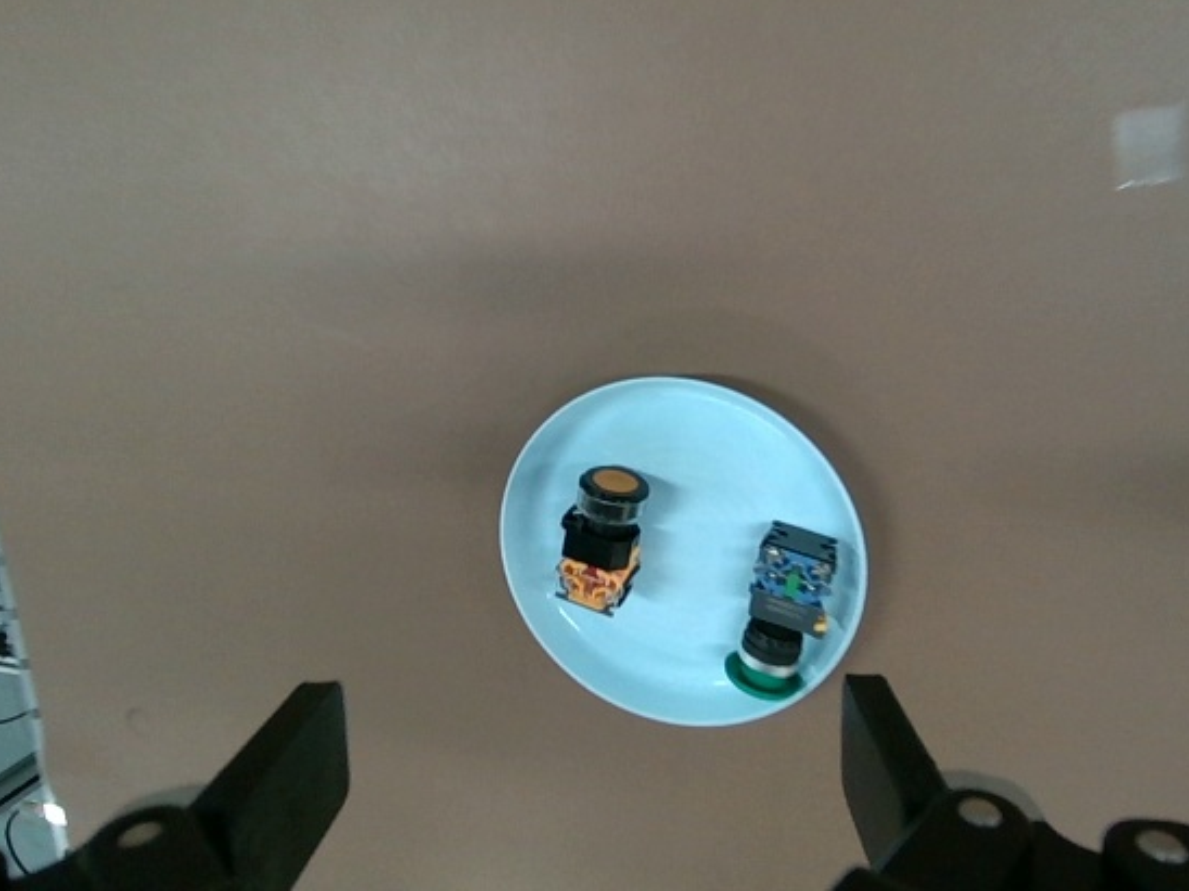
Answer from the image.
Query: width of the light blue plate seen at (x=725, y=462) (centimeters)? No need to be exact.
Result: 18 centimeters
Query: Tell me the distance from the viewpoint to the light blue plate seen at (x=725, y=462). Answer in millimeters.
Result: 412 millimeters
